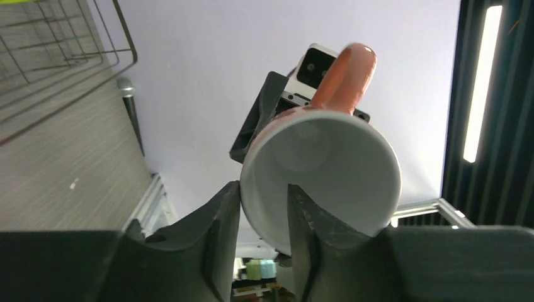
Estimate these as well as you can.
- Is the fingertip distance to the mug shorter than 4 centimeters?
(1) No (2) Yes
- 1
